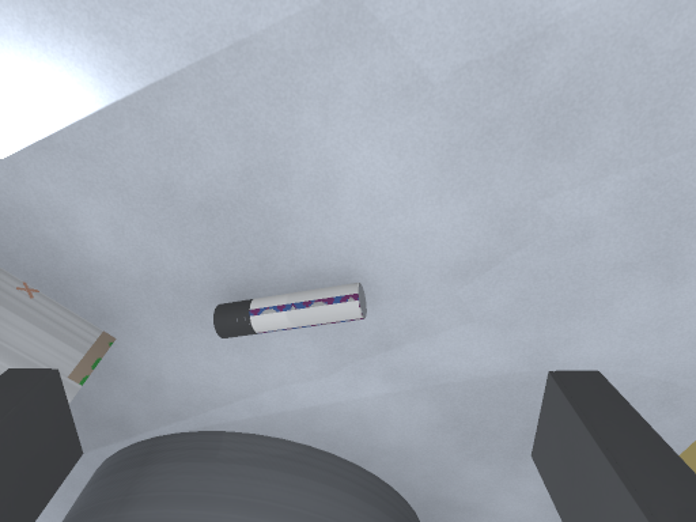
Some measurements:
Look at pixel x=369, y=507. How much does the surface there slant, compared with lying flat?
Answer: Approx. 86 degrees
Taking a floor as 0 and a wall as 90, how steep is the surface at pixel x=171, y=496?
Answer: Approx. 87 degrees
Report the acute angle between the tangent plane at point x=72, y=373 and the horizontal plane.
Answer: Approx. 90 degrees
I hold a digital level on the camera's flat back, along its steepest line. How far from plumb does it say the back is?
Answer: Approx. 56 degrees
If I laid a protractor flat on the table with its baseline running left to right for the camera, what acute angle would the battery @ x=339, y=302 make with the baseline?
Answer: Approx. 14 degrees
